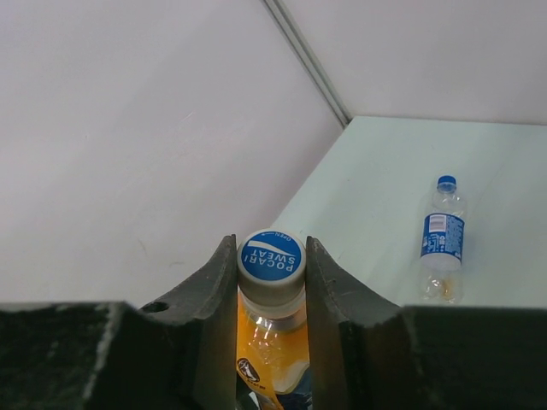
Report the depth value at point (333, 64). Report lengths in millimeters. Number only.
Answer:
825
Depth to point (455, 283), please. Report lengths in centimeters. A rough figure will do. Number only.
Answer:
51
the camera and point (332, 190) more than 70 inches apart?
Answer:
no
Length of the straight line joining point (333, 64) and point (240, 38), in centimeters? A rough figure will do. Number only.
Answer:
24
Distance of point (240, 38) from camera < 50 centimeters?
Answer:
no
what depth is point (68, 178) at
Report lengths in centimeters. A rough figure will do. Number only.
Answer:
64
